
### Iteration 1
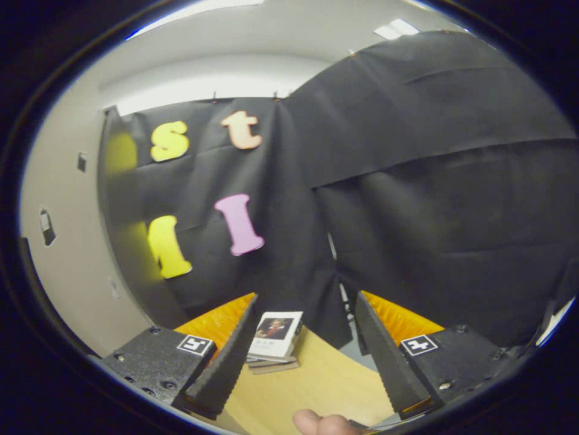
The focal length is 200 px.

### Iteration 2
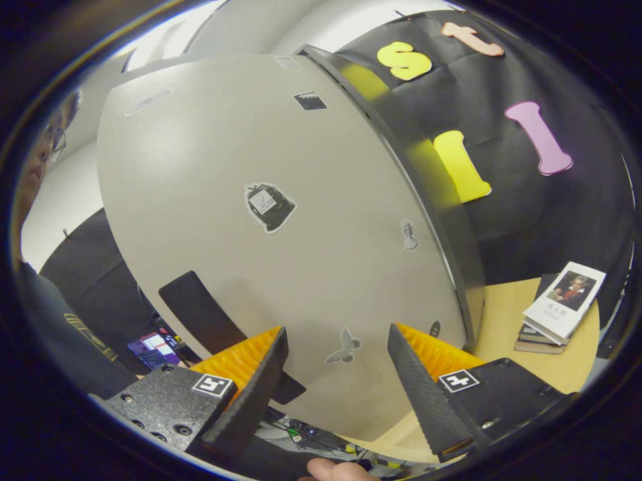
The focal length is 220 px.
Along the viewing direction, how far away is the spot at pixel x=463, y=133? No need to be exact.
about 19 in
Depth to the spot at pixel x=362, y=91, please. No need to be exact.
about 10 in
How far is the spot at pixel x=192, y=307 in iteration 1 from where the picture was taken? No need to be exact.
about 26 in
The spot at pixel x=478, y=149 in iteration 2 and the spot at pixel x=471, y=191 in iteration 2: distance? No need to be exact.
about 6 in
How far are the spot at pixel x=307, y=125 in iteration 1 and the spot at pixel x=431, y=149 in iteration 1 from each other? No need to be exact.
about 21 in
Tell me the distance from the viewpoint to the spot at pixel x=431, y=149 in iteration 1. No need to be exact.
about 15 in
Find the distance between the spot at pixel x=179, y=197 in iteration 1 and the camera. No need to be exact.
about 27 in
